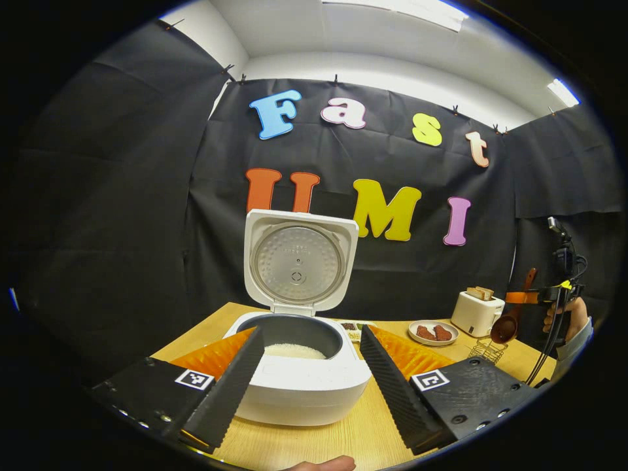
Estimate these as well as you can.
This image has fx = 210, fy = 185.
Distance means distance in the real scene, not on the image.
distance the spot at x=448, y=342 and the spot at x=175, y=331
Roughly is fine. Answer: 107 cm
If you measured straight from the spot at x=392, y=188 to the spot at x=470, y=313 with a ruler, what would you get? Roughly is fine. Answer: 67 cm
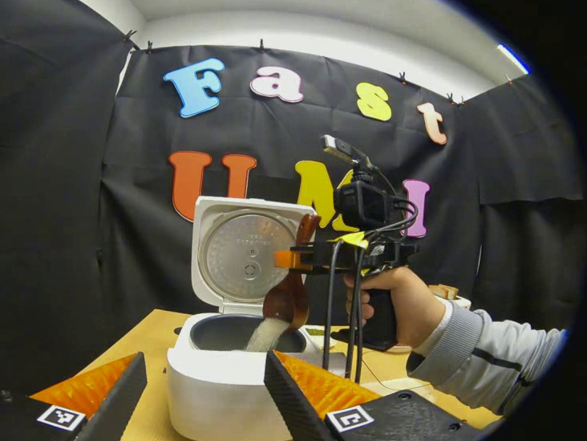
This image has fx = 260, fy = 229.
distance the spot at x=394, y=132 and the spot at x=73, y=228
Roughly is fine. Answer: 133 cm
If you measured straight from the spot at x=141, y=182 to the spot at x=401, y=185 with a ruler, what would you get? Roughly is fine. Answer: 104 cm
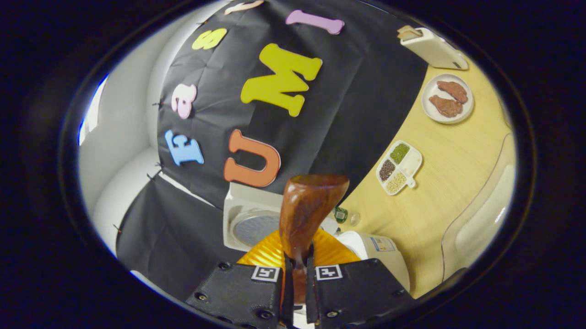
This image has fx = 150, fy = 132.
distance the spot at x=376, y=211 and the spot at x=404, y=151
Roughly is fine. Answer: 24 cm
If you measured straight from the spot at x=269, y=270 to the spot at x=365, y=72 with a ruler, what would you get? Roughly is fine. Answer: 75 cm
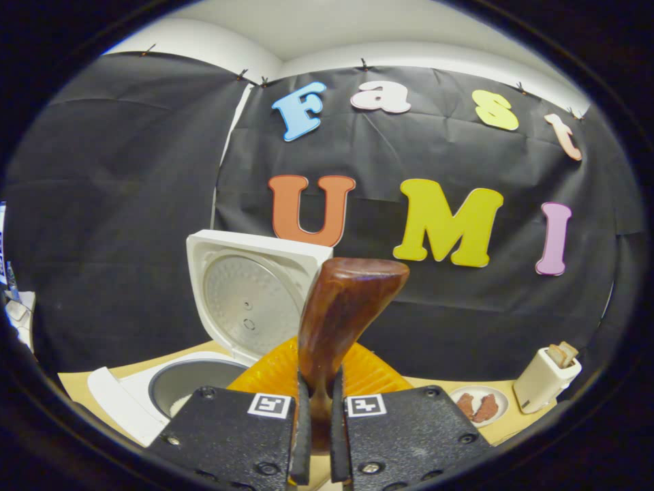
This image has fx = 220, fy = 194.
distance the spot at x=430, y=303 and the spot at x=328, y=244
Roughly is fine. Answer: 42 cm
If you measured straight from the spot at x=445, y=289 to the spot at x=205, y=174 with a ruler, what would you get? Roughly is fine. Answer: 103 cm
